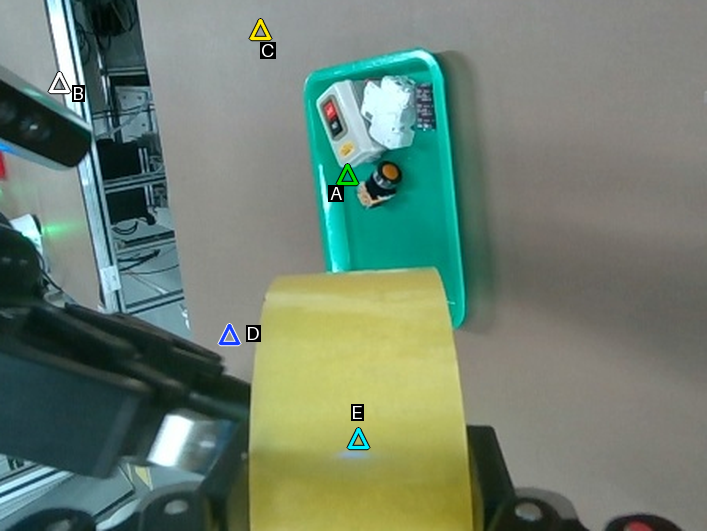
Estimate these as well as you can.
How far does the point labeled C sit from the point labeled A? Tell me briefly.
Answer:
Somewhere around 28.8 cm.
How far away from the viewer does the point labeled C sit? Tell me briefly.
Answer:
93.8 cm from the camera.
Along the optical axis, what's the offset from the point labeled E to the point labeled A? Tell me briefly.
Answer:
Just about 69.1 cm.
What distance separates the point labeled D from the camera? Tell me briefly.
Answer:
Looks like 131.3 cm.
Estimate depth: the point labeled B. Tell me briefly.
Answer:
Its depth is about 179.3 cm.
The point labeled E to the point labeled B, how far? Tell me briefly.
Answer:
Around 192.5 cm.
